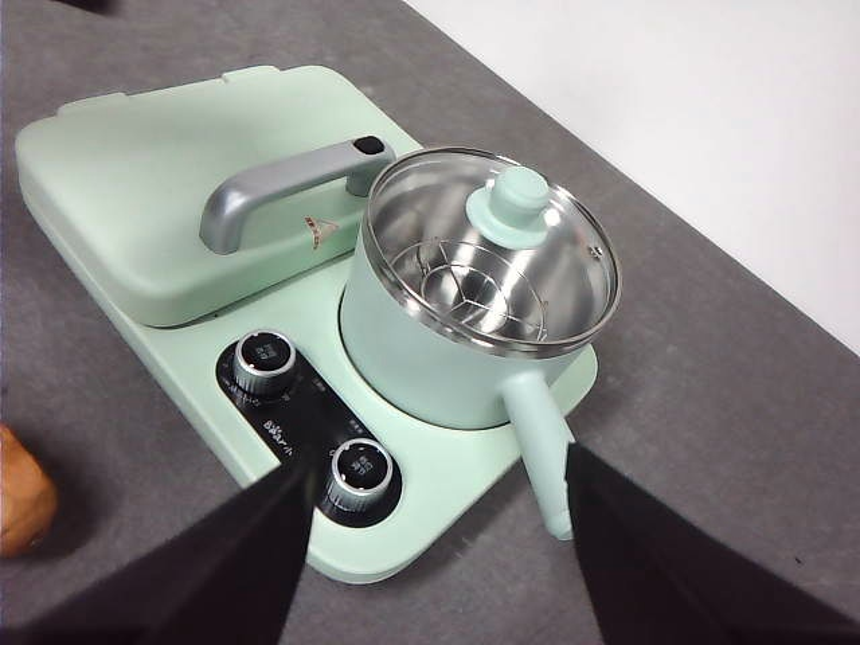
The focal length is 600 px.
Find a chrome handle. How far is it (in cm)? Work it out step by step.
Pixel: (289, 188)
Endpoints: (200, 227), (389, 146)
Apparent span = sqrt((389 - 200)^2 + (227 - 146)^2) = 206 px
Actual span: about 13.4 cm
Depth = focal length * actual span / apparent span = 600 * 13.4 / 206 = 39.0 cm
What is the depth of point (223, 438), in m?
0.324
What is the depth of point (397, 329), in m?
0.324
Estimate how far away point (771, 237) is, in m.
0.653
